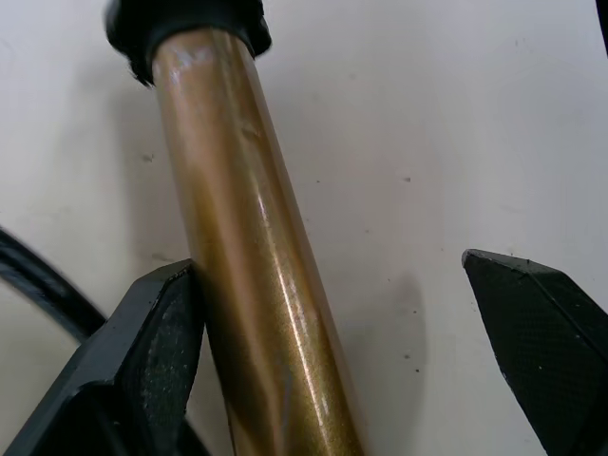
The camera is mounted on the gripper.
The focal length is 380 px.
Point x=582, y=390 is how far from the camera? Tell me briefly.

Roughly 6.1 centimeters.

What's the depth to point x=282, y=256? Tell me briefly.

Estimated at 8.2 centimeters.

What's the camera depth reading for point x=83, y=231? Tell me briefly.

11.4 centimeters or so.

Between point x=582, y=390 and point x=83, y=231, what's the distance? Tell me briefly.

Roughly 12.8 centimeters.

